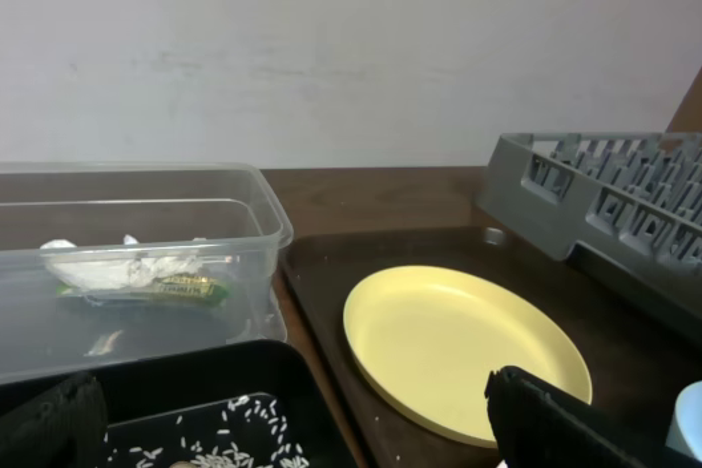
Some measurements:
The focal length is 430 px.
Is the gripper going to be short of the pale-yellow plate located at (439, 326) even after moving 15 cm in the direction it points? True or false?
true
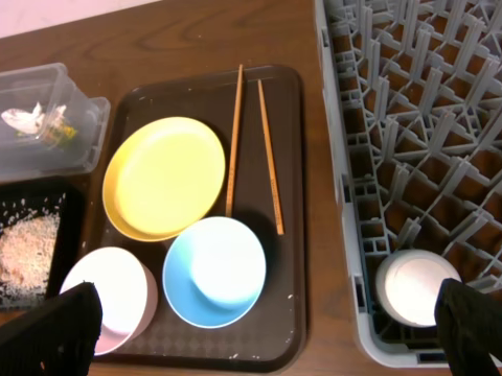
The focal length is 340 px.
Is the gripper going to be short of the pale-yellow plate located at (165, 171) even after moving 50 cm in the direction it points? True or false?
false
